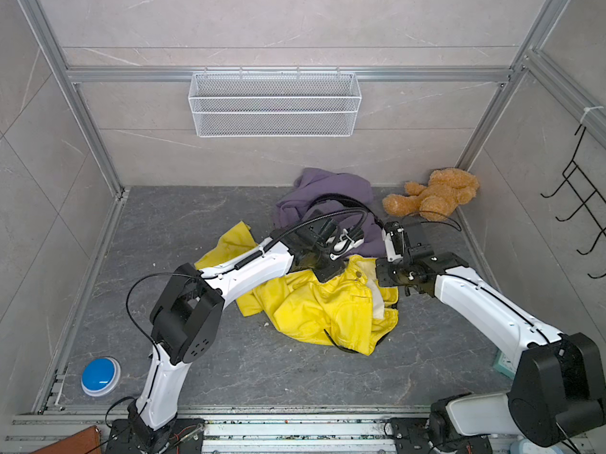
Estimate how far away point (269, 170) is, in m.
1.203
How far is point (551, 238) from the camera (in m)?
0.855
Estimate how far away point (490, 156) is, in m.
1.081
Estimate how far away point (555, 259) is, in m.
0.843
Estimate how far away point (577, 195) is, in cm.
76.7
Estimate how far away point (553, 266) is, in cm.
83.8
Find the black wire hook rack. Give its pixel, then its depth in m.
(576, 182), 0.775 m
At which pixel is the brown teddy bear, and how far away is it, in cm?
(446, 190), 110.9 cm
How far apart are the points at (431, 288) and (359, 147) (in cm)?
64.0
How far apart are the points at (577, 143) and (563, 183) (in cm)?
9.3
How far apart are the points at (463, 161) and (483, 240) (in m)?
0.266
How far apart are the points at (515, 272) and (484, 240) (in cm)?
16.2
